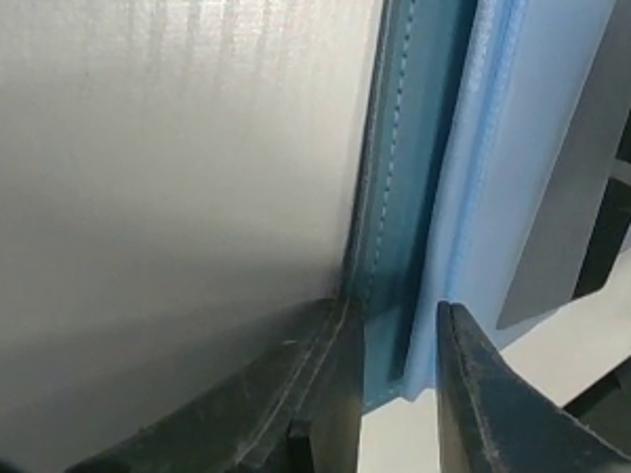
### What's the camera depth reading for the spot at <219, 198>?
The spot at <219, 198> sits about 11.8 centimetres away.

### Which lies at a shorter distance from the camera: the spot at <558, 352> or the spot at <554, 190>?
Going with the spot at <554, 190>.

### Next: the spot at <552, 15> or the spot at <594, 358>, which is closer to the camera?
The spot at <552, 15> is nearer.

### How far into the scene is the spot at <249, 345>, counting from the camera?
Estimated at 13.9 centimetres.

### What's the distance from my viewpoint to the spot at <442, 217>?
The depth is 14.6 centimetres.

